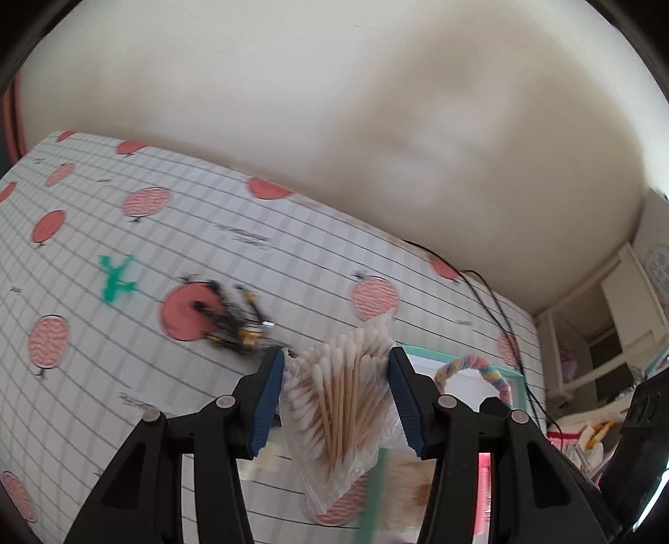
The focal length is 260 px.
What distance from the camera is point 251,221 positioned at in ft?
0.958

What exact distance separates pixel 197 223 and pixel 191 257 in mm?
52

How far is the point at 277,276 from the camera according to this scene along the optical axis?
0.264m

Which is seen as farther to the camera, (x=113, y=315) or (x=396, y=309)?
(x=396, y=309)

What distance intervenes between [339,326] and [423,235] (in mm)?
257

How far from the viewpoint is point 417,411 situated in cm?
7.2

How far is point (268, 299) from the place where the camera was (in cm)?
24.7

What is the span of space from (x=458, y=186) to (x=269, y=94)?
1.065 feet

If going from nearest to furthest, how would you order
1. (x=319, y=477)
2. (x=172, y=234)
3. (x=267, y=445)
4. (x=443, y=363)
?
(x=319, y=477), (x=267, y=445), (x=172, y=234), (x=443, y=363)

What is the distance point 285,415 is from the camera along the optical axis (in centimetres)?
10.2

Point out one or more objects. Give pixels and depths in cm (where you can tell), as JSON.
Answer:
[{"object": "checked tablecloth", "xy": [105, 335]}, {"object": "ring", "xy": [473, 364]}, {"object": "tray", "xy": [512, 373], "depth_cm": 29.8}]

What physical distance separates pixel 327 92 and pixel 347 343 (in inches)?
13.74

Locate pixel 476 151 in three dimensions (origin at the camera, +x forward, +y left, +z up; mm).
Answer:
(283, -203, 191)

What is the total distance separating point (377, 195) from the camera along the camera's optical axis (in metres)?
0.393

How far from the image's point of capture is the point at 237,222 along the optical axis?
285mm

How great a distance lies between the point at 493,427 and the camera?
0.202 ft

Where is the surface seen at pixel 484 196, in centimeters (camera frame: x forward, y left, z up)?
(32.8, -23.4, 13.9)

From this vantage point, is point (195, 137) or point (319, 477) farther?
point (195, 137)
